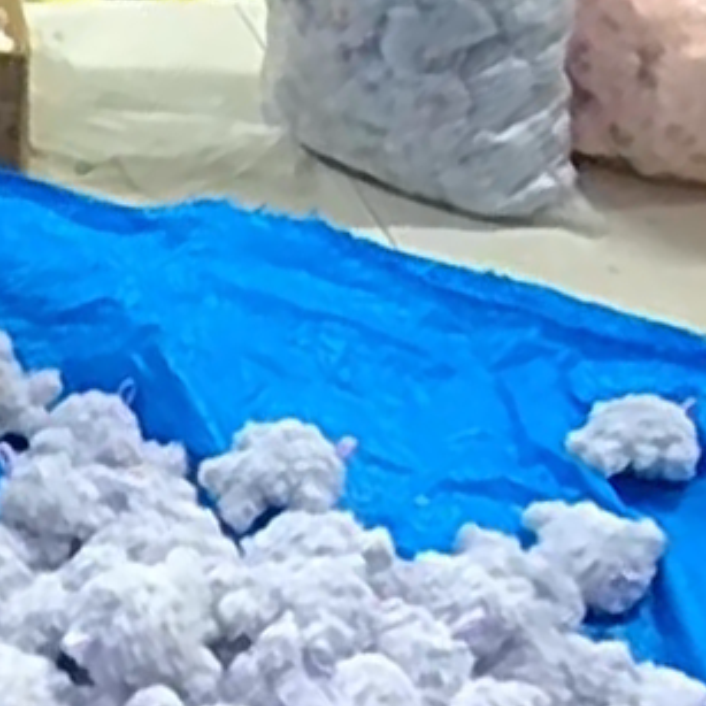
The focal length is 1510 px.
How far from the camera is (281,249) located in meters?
1.61

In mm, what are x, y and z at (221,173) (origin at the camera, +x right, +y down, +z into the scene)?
(-163, -223, 1869)

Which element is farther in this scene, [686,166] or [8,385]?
[686,166]

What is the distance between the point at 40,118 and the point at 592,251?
2.291 feet

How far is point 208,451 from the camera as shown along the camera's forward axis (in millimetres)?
1424

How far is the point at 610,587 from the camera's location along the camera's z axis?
136.1 cm

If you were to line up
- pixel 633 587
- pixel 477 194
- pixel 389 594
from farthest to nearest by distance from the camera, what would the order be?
pixel 477 194
pixel 633 587
pixel 389 594

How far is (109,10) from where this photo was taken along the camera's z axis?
2.26 metres

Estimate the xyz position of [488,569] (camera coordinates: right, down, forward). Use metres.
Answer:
(0.110, 0.177, 1.277)

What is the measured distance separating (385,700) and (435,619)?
0.14 meters

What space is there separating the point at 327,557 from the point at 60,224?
1.653 feet

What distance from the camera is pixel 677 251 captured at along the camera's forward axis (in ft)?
6.53

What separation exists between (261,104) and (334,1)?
257mm

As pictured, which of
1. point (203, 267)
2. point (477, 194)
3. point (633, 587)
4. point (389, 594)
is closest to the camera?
point (389, 594)

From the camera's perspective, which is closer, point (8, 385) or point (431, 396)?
point (8, 385)

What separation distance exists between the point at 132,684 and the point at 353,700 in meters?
0.16

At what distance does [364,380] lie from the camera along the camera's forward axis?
5.123ft

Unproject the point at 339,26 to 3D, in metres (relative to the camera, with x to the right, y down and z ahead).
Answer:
(-0.016, -0.383, 1.761)

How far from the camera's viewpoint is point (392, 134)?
183.1 centimetres

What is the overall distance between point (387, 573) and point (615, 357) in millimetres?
484

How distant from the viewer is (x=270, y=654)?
1122mm

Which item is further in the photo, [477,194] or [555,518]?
[477,194]

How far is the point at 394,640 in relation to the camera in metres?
1.17
